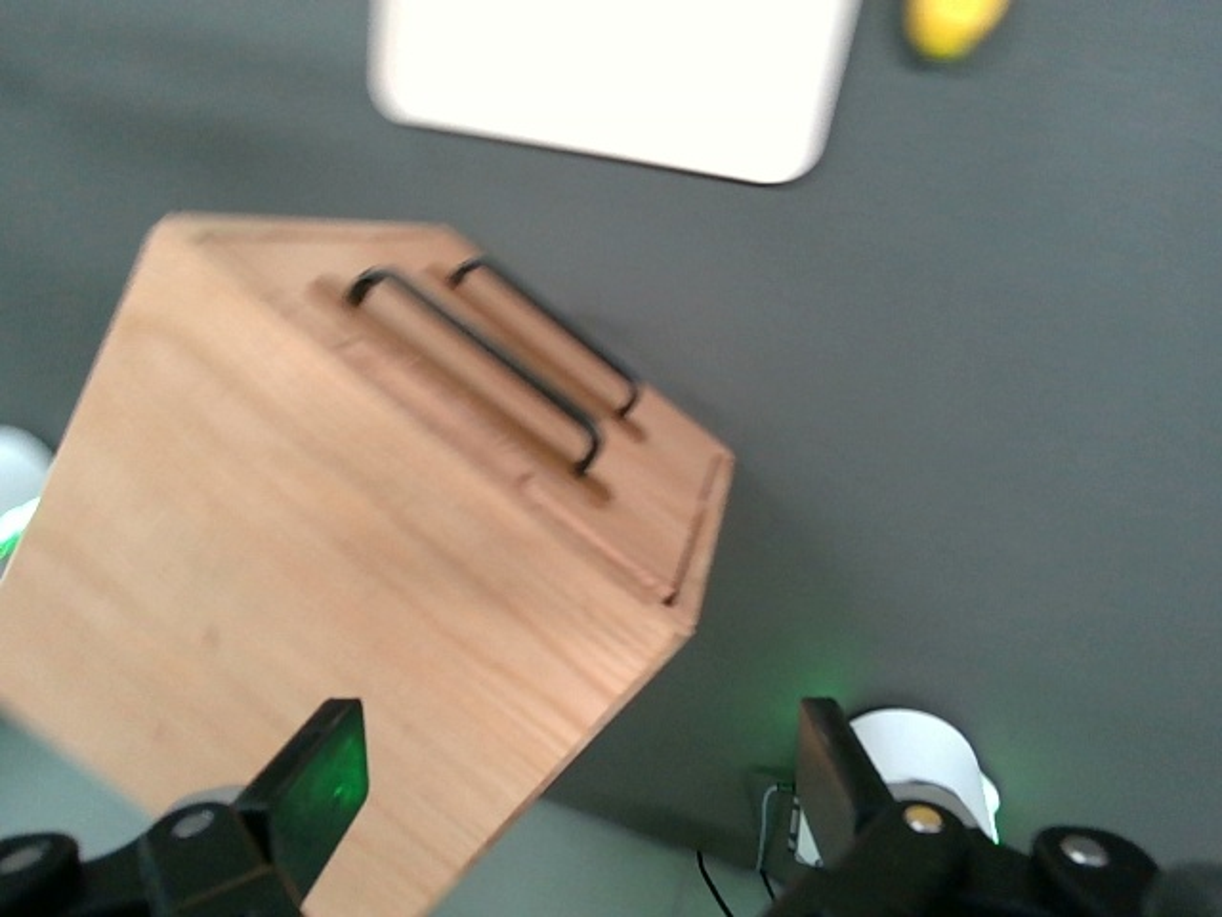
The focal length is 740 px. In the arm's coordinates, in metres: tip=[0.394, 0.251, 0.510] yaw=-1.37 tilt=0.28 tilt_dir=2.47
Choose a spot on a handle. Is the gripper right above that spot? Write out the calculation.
Handle: at (379, 276)
Spot straight below the gripper: (739, 340)
Error right in the picture ≈ -0.180 m
Error up in the picture ≈ 0.074 m
Picture right, in the arm's axes = (cos(yaw), sin(yaw)) = (cos(-1.37), sin(-1.37)) = (0.199, -0.980)
Picture up, in the arm's axes = (-sin(yaw), cos(yaw)) = (0.980, 0.199)
Move = error right × picture right + error up × picture up = -0.180 × (0.199, -0.980) + 0.074 × (0.980, 0.199) = (0.037, 0.191) m
Goal = tip + move = (0.394, 0.251) + (0.037, 0.191) = (0.431, 0.442) m
Distance to move = √(0.037² + 0.191²) = 0.195 m
Lined up (within 0.02 m)? 0.195 ≥ 0.02, so no
